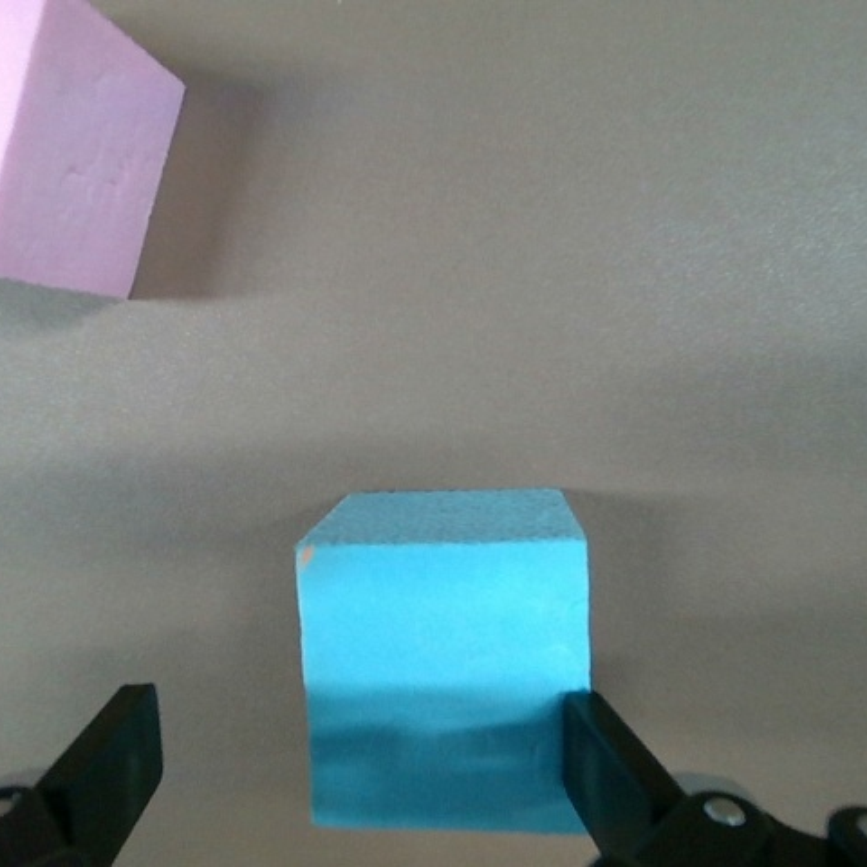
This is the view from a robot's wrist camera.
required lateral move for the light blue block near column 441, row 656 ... right
